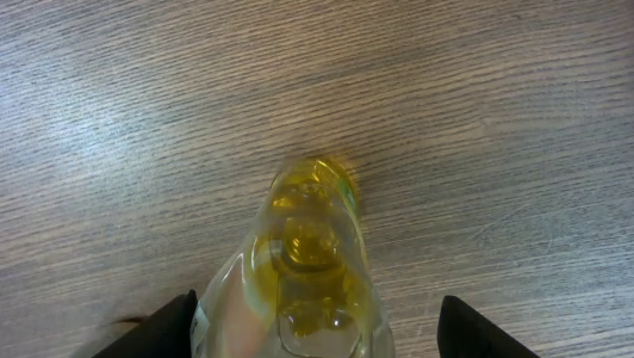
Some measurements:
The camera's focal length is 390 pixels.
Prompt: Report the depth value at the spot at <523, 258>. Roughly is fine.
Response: 21 centimetres

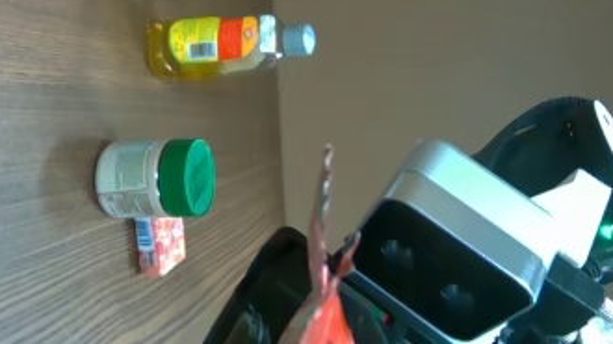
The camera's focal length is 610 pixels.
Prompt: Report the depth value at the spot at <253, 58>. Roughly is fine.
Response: 57 centimetres

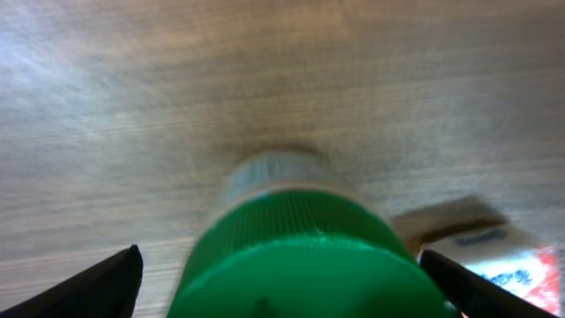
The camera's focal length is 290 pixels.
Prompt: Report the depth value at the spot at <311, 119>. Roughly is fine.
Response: 13 centimetres

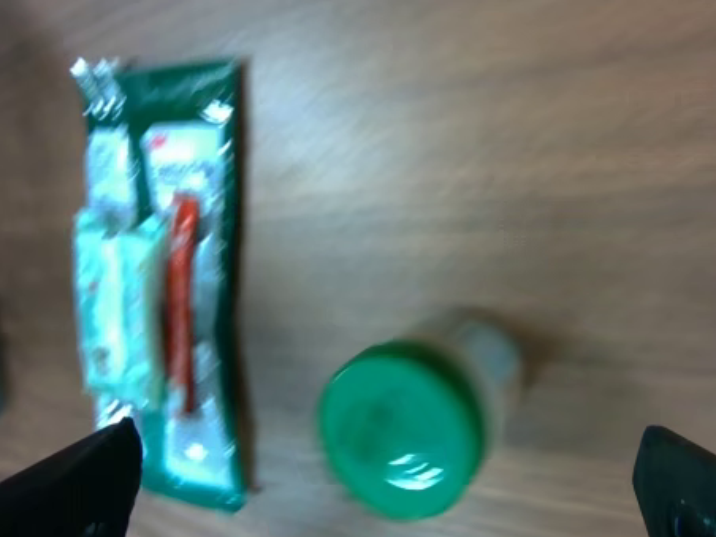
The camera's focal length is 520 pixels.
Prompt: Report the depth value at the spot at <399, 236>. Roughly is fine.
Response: 27 centimetres

